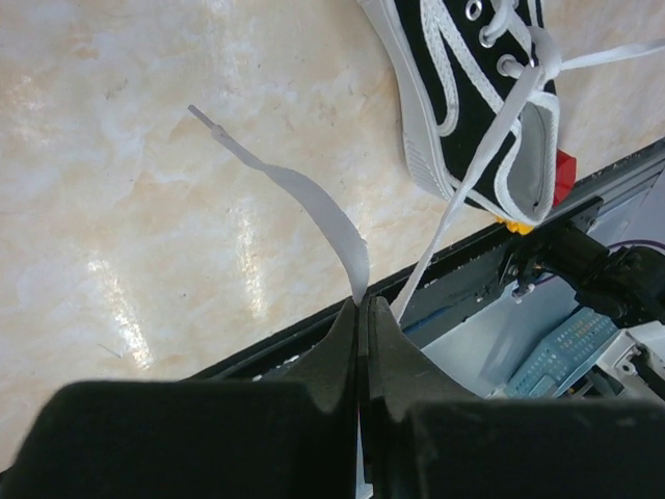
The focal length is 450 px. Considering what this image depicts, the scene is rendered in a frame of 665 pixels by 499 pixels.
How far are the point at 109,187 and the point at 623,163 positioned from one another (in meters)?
0.623

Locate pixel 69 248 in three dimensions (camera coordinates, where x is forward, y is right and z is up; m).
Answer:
(0.206, -0.116, 0.000)

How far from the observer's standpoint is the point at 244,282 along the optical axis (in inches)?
11.29

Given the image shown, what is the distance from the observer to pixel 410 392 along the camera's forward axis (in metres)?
0.074

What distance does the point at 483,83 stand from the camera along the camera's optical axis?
201 mm

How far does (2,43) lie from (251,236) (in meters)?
0.141

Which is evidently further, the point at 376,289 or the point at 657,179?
the point at 657,179

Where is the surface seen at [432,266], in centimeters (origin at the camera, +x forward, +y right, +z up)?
(43.1, 9.8, -1.7)

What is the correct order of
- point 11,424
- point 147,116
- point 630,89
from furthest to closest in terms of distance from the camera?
1. point 630,89
2. point 11,424
3. point 147,116

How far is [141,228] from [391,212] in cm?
17.5

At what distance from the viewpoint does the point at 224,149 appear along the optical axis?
220 millimetres

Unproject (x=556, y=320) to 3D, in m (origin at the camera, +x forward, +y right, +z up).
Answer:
(0.884, 0.459, -0.146)

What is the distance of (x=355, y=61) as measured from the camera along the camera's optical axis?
231mm

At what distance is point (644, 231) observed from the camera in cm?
74.9

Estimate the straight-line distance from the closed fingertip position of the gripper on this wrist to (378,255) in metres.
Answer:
0.212

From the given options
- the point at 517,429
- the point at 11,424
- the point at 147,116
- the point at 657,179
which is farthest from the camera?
the point at 657,179

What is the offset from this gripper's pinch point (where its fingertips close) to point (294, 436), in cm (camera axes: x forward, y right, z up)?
(-11.7, -1.4, 0.6)

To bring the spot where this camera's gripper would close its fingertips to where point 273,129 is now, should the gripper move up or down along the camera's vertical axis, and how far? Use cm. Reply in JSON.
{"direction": "up", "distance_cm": 8.0}

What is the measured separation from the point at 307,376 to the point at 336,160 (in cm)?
19.9

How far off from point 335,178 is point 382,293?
0.515 ft

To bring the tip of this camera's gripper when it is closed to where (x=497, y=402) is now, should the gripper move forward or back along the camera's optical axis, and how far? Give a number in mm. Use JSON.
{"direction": "back", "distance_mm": 116}

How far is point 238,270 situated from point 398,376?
8.14 inches

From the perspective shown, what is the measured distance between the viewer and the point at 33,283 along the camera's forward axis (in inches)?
8.16

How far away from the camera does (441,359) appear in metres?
0.591

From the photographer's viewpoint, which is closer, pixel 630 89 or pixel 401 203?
pixel 401 203

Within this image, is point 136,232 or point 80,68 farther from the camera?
point 136,232

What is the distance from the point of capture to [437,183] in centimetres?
27.6
